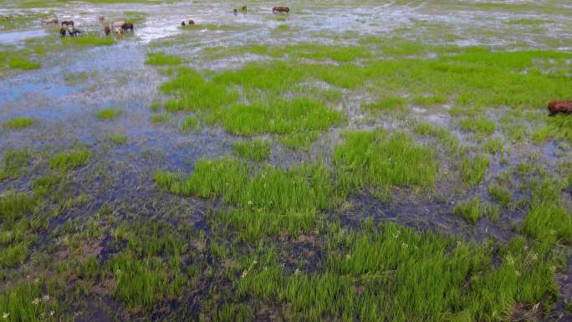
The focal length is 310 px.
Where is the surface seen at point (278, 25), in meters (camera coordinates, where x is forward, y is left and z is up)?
(27.77, 0.64, 12.26)

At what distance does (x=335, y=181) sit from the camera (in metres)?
5.88

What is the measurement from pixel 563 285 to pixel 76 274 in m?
5.87

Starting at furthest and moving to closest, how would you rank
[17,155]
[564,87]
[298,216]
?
[564,87]
[17,155]
[298,216]

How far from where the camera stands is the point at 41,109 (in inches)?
358

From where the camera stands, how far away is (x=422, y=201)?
5320mm

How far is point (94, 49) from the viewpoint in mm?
17625

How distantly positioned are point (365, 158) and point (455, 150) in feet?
7.63

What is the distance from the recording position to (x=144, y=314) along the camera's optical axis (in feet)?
10.7

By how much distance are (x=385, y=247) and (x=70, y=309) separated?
3774 millimetres

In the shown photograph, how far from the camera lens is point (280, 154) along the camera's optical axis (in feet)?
22.7

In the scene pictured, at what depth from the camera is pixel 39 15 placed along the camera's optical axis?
30.5 m

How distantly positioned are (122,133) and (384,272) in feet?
22.9

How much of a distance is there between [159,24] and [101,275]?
2903cm

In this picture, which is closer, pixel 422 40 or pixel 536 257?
pixel 536 257

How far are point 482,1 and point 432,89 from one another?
172ft

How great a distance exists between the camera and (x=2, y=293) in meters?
3.37

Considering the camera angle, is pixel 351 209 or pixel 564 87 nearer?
pixel 351 209

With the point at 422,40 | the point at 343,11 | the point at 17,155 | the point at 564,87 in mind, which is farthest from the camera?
the point at 343,11

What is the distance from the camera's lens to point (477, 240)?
4387mm

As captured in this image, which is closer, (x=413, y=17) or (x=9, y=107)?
(x=9, y=107)

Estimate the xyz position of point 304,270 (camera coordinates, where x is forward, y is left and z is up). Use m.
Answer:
(3.89, -0.24, -1.39)

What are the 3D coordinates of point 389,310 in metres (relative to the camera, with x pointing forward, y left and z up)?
(3.29, -1.11, -1.60)
